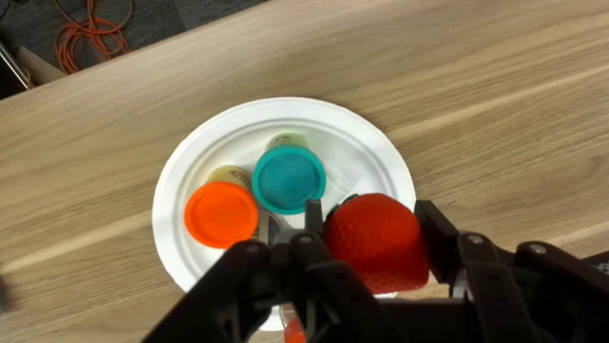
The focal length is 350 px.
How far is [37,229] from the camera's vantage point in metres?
0.297

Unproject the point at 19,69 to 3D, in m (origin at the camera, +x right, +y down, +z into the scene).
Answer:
(-0.970, -0.353, 1.182)

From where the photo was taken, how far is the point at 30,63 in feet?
4.020

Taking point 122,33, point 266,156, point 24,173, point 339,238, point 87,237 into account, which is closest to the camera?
point 339,238

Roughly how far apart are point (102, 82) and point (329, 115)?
0.167 metres

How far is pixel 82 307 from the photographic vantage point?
33.2 cm

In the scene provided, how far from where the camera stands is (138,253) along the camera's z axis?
31.4cm

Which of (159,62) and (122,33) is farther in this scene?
(122,33)

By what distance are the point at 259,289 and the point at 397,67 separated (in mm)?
211

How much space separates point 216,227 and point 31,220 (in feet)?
0.562

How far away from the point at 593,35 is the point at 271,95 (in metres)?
0.248

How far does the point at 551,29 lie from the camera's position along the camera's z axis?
0.262 metres

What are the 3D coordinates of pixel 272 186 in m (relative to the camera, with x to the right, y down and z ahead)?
(-0.023, 0.009, 0.240)

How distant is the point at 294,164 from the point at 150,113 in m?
0.121

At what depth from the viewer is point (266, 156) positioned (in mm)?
229

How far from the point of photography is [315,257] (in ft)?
0.371

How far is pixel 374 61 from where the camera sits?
0.262 metres

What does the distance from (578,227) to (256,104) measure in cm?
32.9

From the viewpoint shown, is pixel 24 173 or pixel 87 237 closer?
pixel 24 173

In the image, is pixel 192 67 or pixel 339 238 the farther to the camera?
pixel 192 67

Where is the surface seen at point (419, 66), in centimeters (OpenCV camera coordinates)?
(8.6, -8.2, 26.6)

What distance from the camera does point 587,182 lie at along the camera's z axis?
31.9cm

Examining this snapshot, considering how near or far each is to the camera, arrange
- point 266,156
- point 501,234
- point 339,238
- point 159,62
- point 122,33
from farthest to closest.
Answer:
point 122,33 → point 501,234 → point 159,62 → point 266,156 → point 339,238
